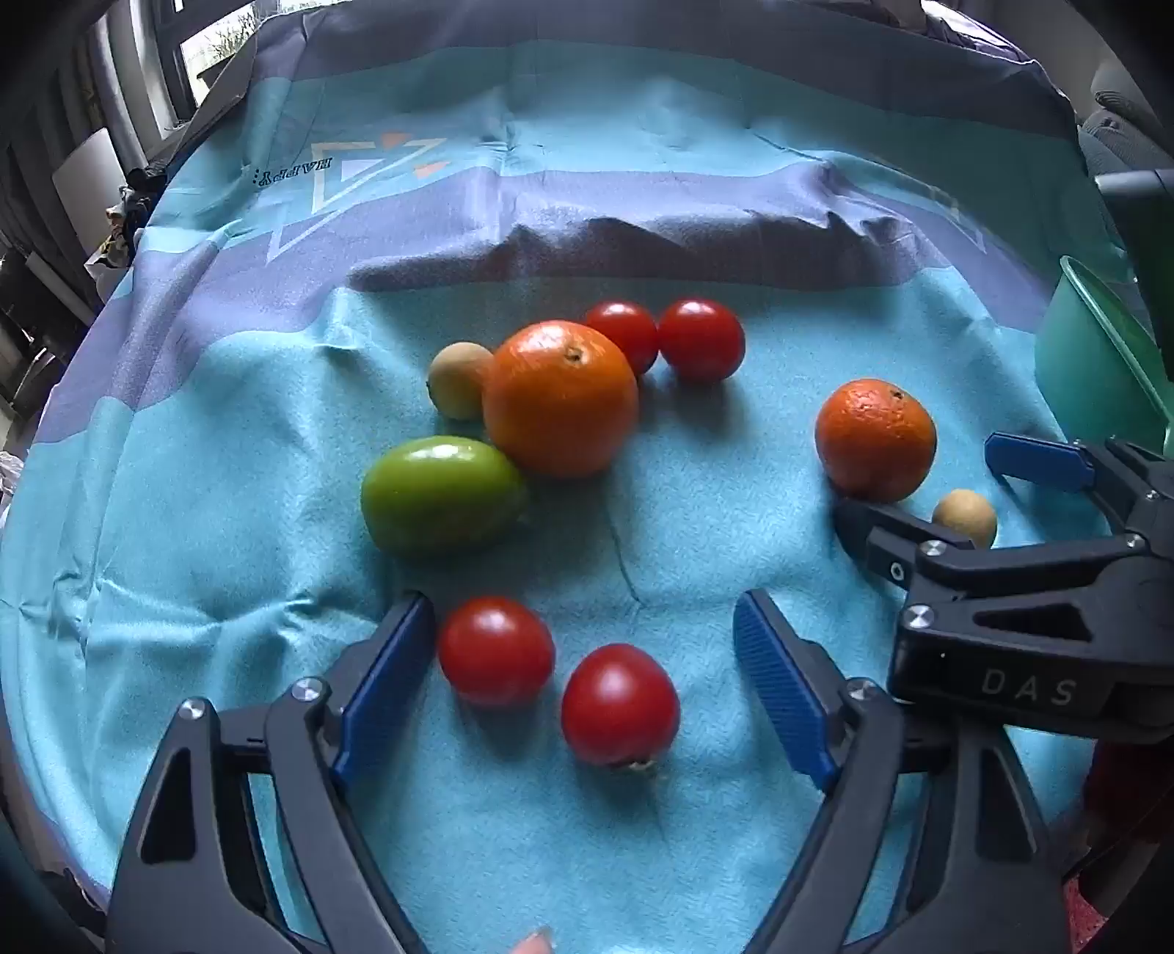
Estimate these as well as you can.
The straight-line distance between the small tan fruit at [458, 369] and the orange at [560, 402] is 1.5 in.
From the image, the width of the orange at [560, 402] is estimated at 1.7 in.
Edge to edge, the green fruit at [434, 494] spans 1.2 in.
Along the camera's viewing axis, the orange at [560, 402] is 4.4 in out.
